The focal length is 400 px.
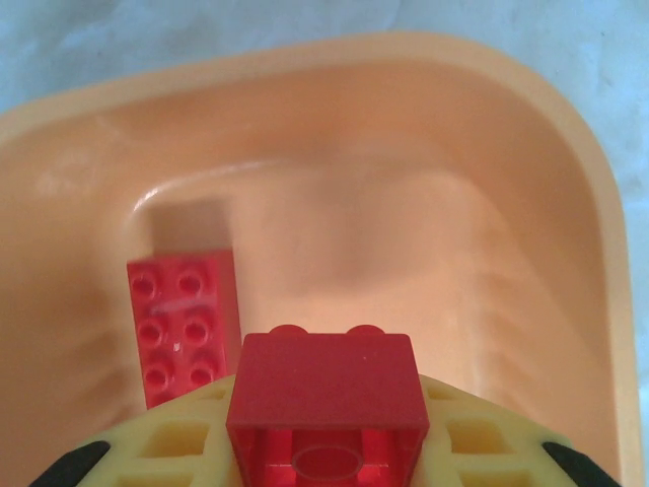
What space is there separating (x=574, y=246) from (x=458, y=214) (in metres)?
0.051

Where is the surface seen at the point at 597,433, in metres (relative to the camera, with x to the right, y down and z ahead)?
(0.067, 0.046, 0.097)

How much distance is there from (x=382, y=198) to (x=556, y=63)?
0.078 meters

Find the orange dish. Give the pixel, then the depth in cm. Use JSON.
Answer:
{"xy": [583, 214], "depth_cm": 8.8}

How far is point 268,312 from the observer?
0.503 feet

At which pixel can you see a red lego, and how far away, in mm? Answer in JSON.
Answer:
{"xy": [325, 379], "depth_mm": 63}

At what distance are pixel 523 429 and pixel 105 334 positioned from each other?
0.462 ft

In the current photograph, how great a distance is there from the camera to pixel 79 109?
8.4 centimetres

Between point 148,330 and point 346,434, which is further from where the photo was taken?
point 148,330

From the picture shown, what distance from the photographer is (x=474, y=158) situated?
4.73 inches

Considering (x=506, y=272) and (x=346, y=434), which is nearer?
(x=346, y=434)

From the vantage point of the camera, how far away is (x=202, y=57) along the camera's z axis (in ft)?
0.472

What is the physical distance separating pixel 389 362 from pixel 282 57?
0.063 metres

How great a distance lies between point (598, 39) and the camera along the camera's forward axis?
14.0 centimetres

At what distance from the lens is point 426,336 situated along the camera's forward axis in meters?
0.153

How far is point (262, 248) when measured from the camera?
149mm

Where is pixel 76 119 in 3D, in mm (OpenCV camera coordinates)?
(-54, -28, 86)

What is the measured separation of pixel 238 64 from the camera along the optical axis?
8.2 cm

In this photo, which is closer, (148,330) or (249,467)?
(249,467)
